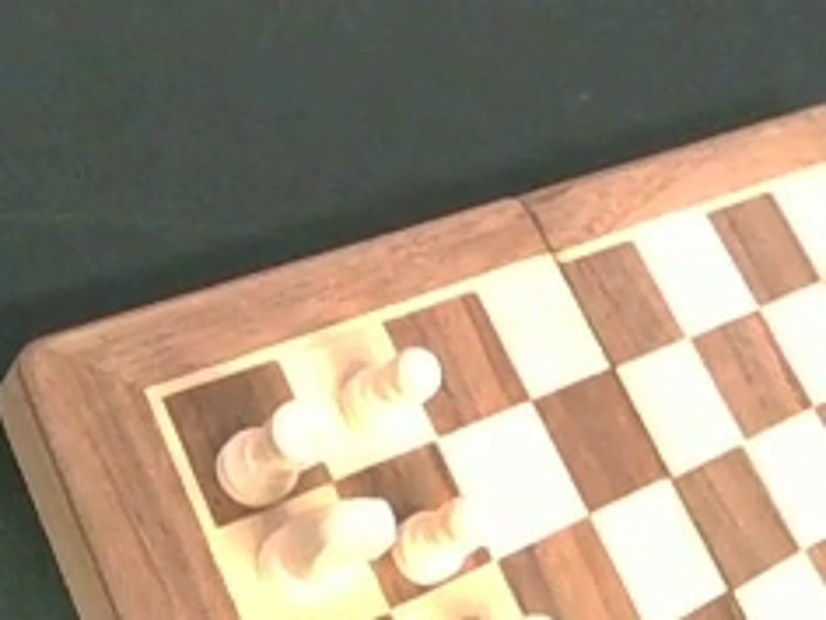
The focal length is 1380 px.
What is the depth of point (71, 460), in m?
0.284
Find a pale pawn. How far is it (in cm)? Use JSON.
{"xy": [264, 460], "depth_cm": 29.2}
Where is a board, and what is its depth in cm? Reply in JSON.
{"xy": [729, 418], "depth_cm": 36.0}
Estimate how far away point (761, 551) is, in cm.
34.4
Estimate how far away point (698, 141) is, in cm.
44.3
